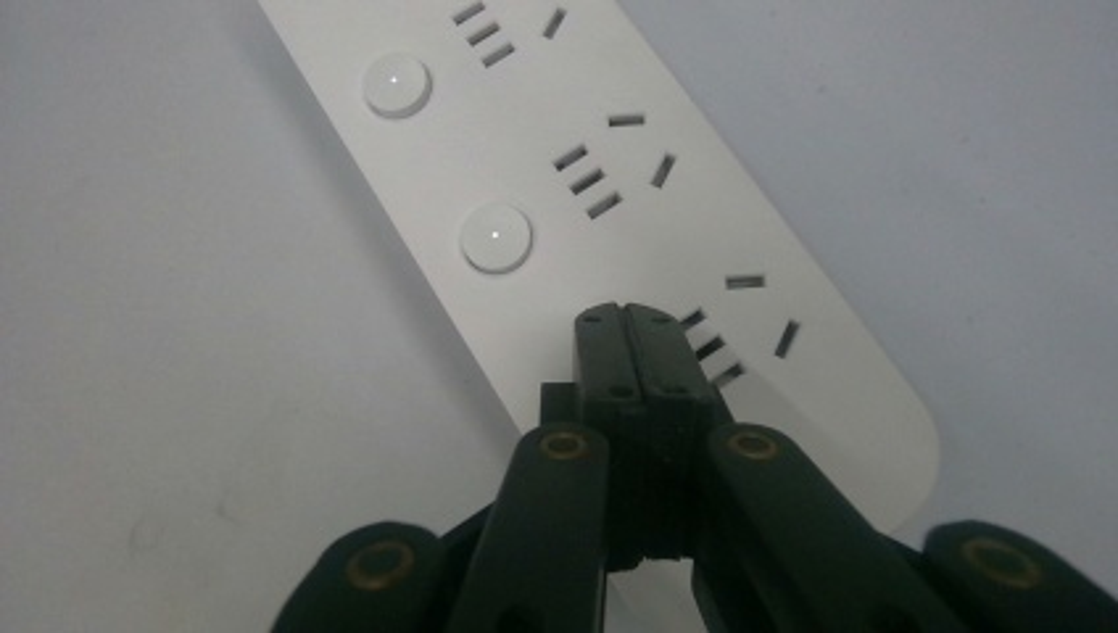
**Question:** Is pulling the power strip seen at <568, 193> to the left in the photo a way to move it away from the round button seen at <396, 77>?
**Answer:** no

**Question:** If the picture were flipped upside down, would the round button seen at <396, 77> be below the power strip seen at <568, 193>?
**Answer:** yes

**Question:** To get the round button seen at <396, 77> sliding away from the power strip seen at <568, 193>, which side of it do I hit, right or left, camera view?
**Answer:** right

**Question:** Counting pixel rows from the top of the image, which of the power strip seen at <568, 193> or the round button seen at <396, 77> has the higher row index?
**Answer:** the power strip

